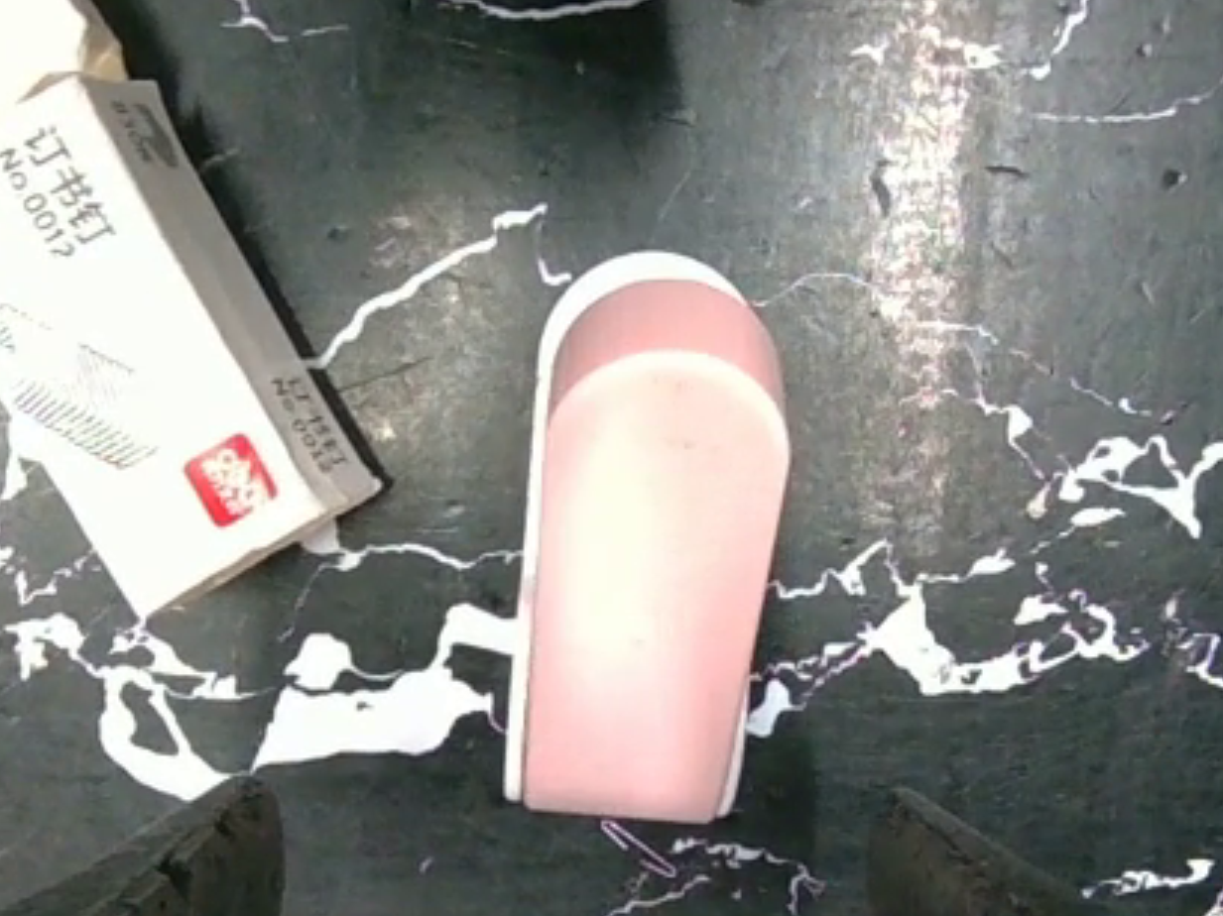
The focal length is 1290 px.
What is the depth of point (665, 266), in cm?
15.9
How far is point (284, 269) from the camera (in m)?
0.160
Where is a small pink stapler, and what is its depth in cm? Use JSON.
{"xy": [662, 417], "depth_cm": 11.0}
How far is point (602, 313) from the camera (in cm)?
11.7
